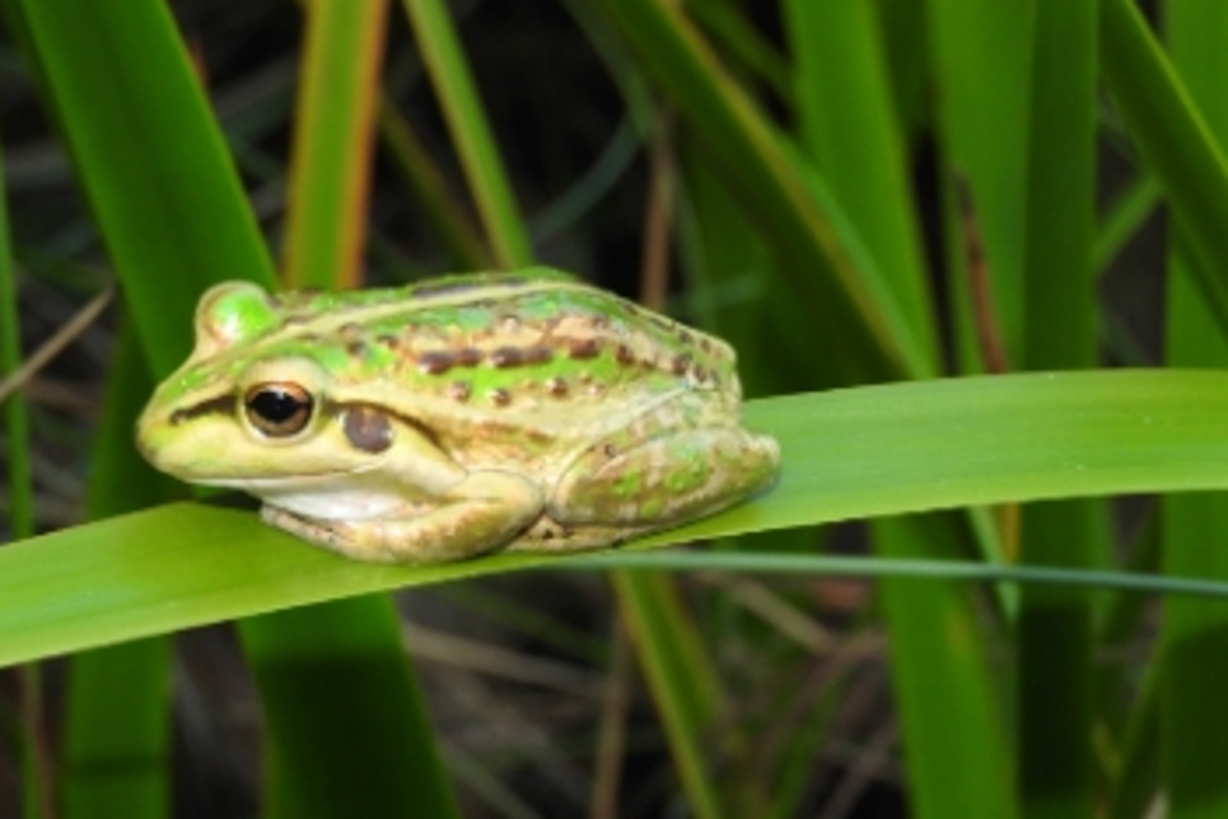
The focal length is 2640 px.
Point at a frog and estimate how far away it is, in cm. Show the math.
Location: (460, 414)
Edge pixels: (152, 400), (774, 442)
Size in pixels = √((774 − 152)² + (442 − 400)²) = 623 px
Actual size ≈ 5.8 cm
Depth = focal length × actual size ÷ size in pixels = 2640 × 5.8 ÷ 623 = 24.6 cm
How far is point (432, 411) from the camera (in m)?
0.250
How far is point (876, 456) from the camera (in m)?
0.220
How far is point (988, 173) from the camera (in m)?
0.308
